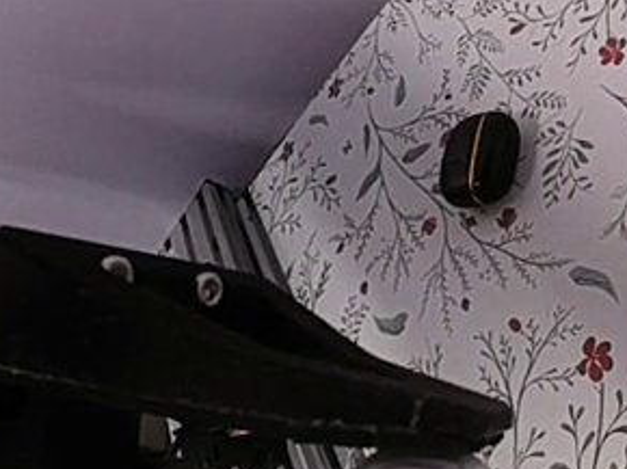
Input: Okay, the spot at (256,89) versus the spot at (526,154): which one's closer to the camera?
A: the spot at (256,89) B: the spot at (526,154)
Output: B
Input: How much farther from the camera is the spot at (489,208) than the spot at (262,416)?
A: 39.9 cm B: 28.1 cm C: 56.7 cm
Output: B
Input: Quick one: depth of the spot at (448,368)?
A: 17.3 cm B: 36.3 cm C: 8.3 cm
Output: B
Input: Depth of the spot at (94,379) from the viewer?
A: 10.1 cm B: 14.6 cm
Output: A
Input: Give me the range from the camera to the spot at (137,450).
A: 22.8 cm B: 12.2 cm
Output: B
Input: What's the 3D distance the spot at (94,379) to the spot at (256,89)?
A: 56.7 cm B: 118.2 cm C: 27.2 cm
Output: A
